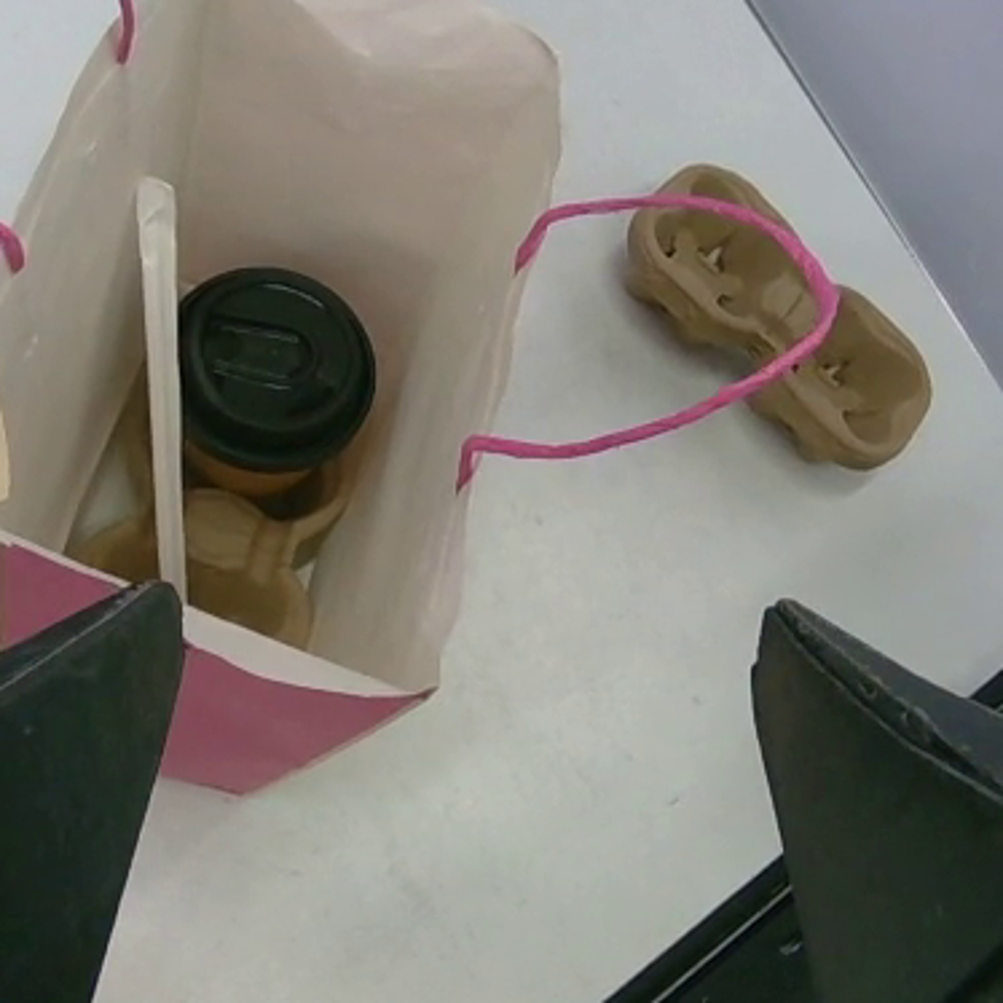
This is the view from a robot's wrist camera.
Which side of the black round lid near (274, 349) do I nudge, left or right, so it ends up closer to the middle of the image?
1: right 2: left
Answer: 2
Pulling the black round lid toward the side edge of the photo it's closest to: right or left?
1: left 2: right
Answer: 1
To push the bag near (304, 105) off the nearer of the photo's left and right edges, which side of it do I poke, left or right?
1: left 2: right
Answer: 2
